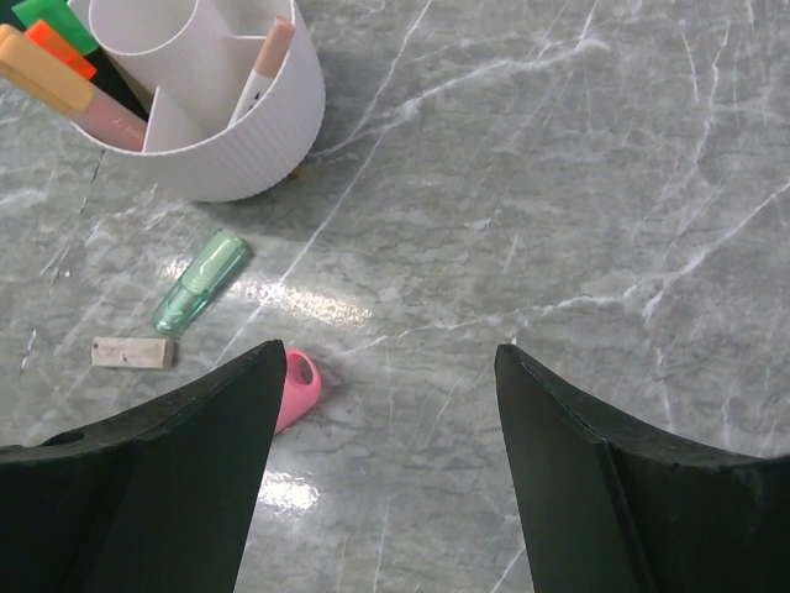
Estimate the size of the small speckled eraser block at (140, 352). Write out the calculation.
Physical span ≈ 5.7 cm
Opposite edges: (91, 351), (173, 354)
Apparent span = √((173 - 91)² + (354 - 351)²) = 82 px
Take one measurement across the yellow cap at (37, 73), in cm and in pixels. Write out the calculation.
Physical span ≈ 2.2 cm
Opposite edges: (25, 91), (51, 55)
Apparent span = √((51 - 25)² + (91 - 55)²) = 44 px
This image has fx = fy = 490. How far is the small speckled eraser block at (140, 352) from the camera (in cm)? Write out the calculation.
Depth = focal length · physical span / apparent span = 490 · 5.7 / 82 = 34.1 cm
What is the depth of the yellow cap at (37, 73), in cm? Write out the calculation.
Depth = focal length · physical span / apparent span = 490 · 2.2 / 44 = 24.5 cm
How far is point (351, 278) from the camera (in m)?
0.336
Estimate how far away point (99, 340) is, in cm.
33.5
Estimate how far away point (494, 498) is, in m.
0.298
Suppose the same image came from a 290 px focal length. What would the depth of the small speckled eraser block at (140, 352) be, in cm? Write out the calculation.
Depth = focal length · physical span / apparent span = 290 · 5.7 / 82 = 20.2 cm
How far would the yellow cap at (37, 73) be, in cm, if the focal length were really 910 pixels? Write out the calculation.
Depth = focal length · physical span / apparent span = 910 · 2.2 / 44 = 45.5 cm
